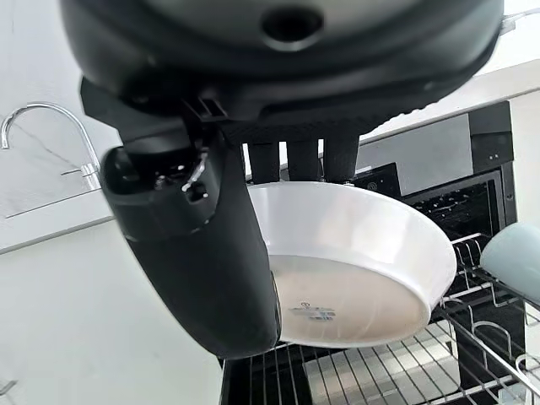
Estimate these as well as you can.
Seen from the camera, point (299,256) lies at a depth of 4.9 inches.
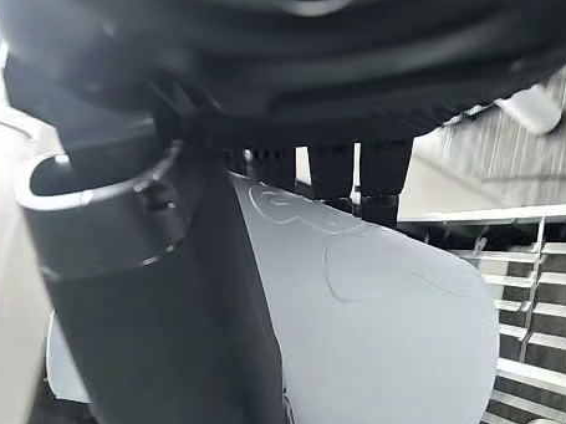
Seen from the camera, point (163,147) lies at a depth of 2.4 inches.
